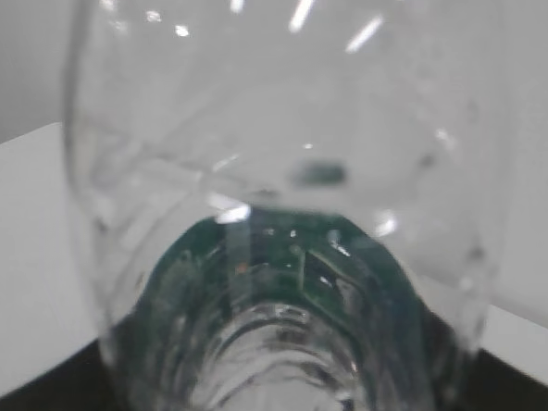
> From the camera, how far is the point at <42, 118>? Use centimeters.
74.7 cm
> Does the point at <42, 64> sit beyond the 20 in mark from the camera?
yes
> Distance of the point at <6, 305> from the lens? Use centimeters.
49.1 cm
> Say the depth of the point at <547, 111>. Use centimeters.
38.1 cm
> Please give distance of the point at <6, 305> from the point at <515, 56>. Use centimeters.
54.5 cm
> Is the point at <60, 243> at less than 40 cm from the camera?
no
